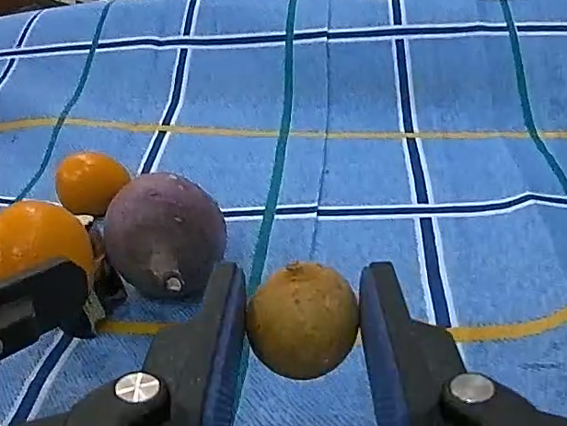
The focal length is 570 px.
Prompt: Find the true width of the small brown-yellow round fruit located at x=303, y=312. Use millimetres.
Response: 25

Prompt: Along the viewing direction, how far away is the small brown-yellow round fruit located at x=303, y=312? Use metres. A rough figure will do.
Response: 0.11

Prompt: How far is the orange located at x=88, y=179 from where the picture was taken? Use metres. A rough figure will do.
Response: 0.29

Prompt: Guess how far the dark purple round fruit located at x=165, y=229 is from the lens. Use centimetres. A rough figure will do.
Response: 21

